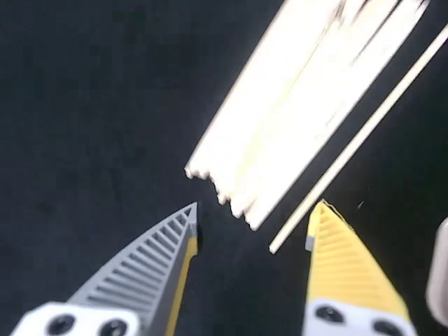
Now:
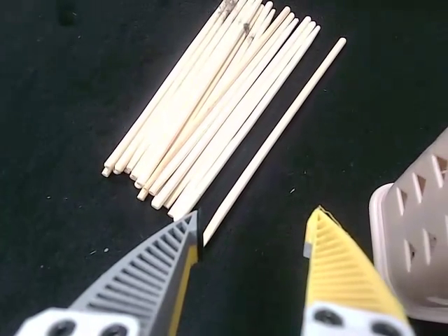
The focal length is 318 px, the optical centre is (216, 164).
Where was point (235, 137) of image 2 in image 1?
[313, 145]
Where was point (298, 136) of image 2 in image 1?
[379, 148]
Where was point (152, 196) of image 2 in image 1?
[229, 201]
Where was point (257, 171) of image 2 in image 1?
[331, 183]
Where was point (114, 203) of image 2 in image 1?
[197, 202]
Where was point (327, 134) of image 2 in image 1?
[410, 148]
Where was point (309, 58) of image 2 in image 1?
[408, 47]
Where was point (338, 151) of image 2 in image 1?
[417, 169]
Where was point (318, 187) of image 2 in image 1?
[388, 206]
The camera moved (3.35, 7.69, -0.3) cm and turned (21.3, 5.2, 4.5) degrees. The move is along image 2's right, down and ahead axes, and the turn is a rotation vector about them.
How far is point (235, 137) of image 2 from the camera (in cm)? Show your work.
Match in image 1: (313, 145)
Lens distortion: small
Without the rotation = (313, 145) rotated by (-21.3, -5.2, -4.5) degrees = (288, 259)
Parallax in y = 259 - 137 = 122 px
Pixels from centre = 259 - 164 = 95 px
Depth = (focal length * move down - pixels from centre * move ahead) / parallax = (318 * 7.69 - 95 * (-0.3)) / 122 = (2445.42 - (-28.5)) / 122 = 2473.92 / 122 = 20.3 cm
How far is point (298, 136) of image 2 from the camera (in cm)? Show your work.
Match in image 1: (379, 148)
Lens distortion: small
Without the rotation = (379, 148) rotated by (-21.3, -5.2, -4.5) degrees = (353, 256)
Parallax in y = 256 - 136 = 120 px
Pixels from centre = 256 - 164 = 92 px
Depth = (focal length * move down - pixels from centre * move ahead) / parallax = (318 * 7.69 - 92 * (-0.3)) / 120 = (2445.42 - (-27.6)) / 120 = 2473.02 / 120 = 20.6 cm
